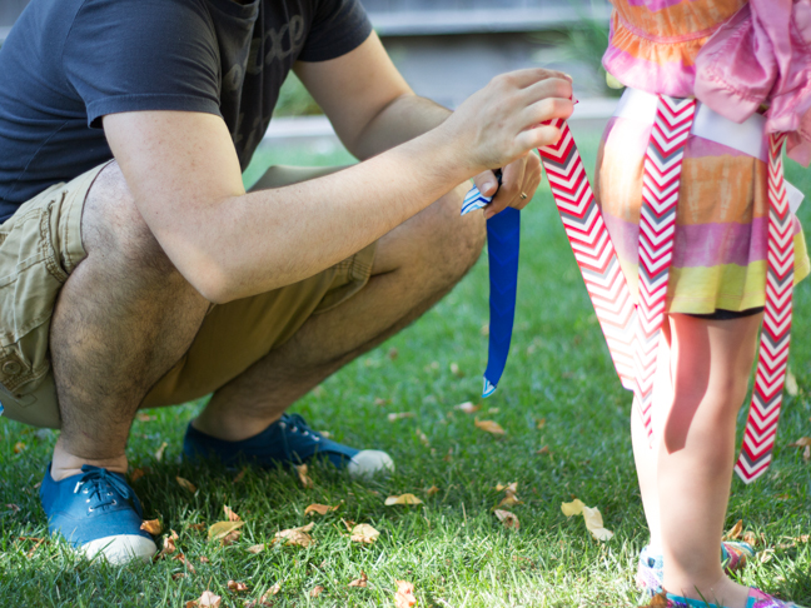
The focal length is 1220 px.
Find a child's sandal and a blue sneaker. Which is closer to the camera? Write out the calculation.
Child's sandal: at (657, 572), depth: about 137.4 cm
Blue sneaker: at (285, 449), depth: about 179.0 cm
Compare the depths: 137.4 < 179.0
Answer: child's sandal
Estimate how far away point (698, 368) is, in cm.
130.8
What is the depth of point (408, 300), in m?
1.767
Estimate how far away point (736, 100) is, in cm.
124.5
